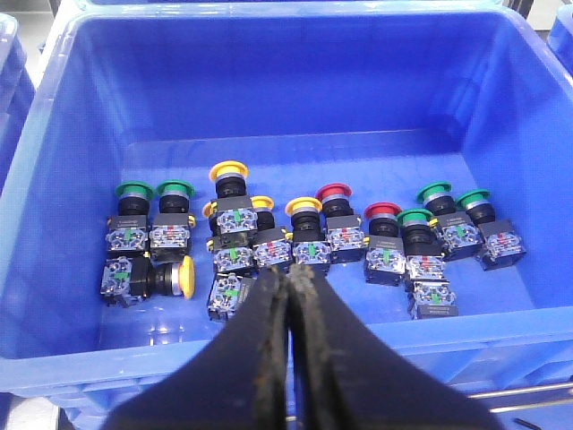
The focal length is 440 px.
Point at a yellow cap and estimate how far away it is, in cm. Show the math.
Location: (229, 166)
Edges: (210, 172), (247, 167)
Size in the image = sqrt((247 - 210)^2 + (172 - 167)^2) = 37 px
Physical size: about 3.6 cm
Depth = focal length * physical size / size in the image = 440 * 3.6 / 37 = 42.8 cm
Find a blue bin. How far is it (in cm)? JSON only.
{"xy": [387, 98], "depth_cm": 50.9}
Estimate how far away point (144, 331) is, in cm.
38.3
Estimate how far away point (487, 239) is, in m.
0.42
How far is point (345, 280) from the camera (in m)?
0.42
